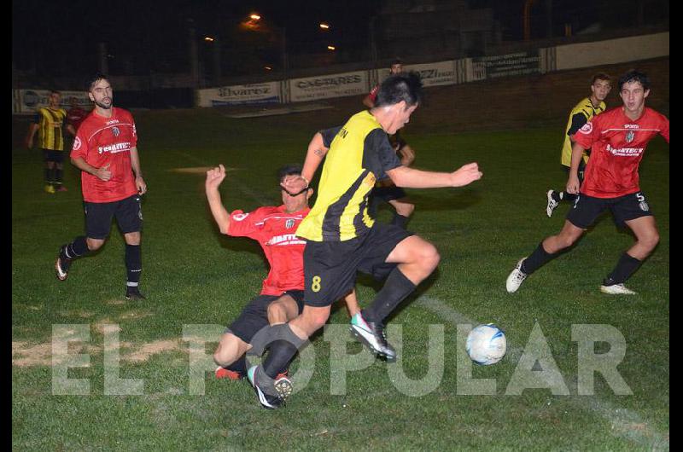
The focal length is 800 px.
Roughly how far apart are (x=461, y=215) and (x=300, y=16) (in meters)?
37.8

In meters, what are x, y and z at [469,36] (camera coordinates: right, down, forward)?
(6.64, -9.81, 41.56)

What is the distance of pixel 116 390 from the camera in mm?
5676

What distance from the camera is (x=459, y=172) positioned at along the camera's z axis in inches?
196

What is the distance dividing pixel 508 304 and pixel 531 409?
8.68ft

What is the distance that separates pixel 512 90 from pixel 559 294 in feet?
96.8

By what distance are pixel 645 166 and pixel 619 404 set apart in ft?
45.4

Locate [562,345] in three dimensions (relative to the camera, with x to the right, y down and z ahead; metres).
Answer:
(1.74, 0.95, 6.35)

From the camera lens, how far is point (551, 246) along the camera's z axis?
26.3 ft

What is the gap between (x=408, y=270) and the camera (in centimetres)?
561

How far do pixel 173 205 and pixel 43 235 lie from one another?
3.01 metres

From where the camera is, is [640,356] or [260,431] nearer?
[260,431]

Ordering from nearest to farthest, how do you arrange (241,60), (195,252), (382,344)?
(382,344) < (195,252) < (241,60)

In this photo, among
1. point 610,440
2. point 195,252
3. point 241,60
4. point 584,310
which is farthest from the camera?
point 241,60

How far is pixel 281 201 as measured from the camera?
14852mm

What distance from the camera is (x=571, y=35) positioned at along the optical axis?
4056 centimetres

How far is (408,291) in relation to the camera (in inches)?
221

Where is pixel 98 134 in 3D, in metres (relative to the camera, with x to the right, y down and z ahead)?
(-2.42, -0.91, 8.02)

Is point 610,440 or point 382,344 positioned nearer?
point 610,440

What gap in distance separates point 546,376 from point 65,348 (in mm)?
3913

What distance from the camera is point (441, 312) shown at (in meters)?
7.43

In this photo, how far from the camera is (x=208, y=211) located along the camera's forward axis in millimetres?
14055
